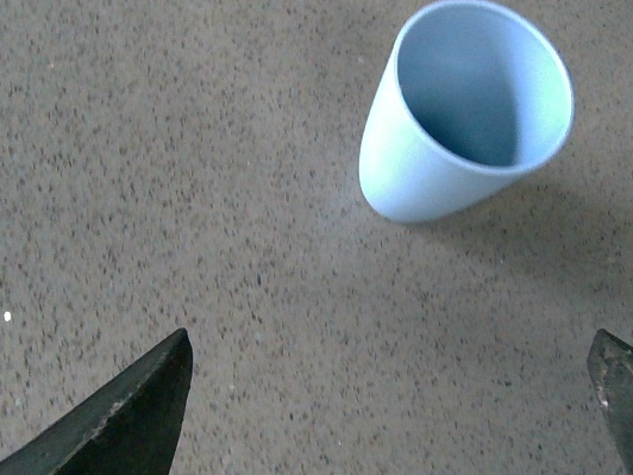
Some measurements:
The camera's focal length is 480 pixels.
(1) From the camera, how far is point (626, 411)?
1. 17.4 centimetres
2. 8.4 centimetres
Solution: 2.
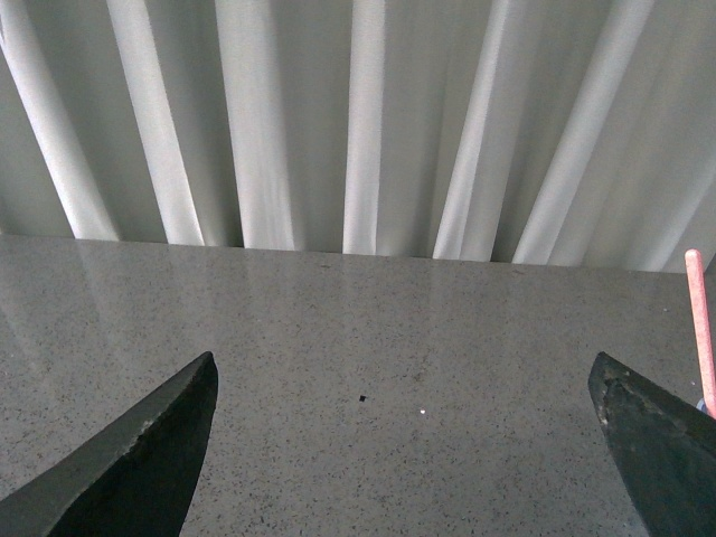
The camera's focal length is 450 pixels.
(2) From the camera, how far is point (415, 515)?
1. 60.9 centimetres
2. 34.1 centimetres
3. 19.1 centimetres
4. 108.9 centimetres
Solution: 2.
